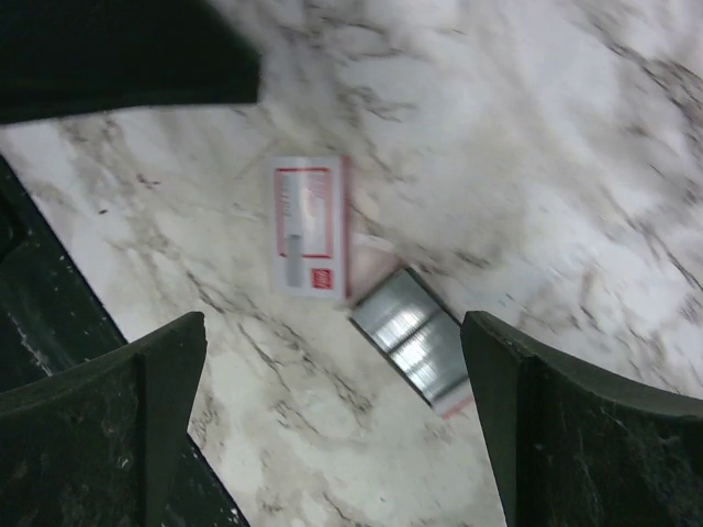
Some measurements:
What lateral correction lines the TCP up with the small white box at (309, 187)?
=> 1.3 cm left, roughly.
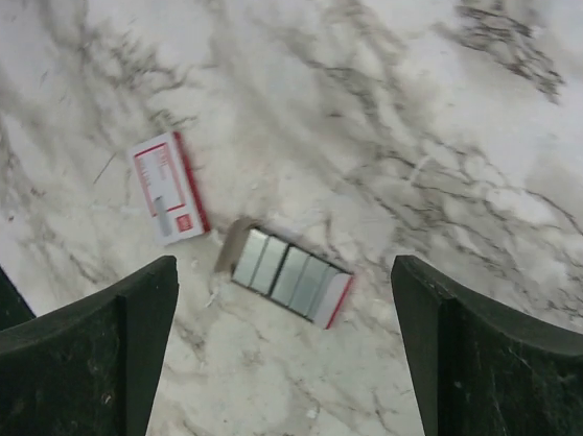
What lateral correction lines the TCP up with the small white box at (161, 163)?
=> 8.3 cm left, roughly.
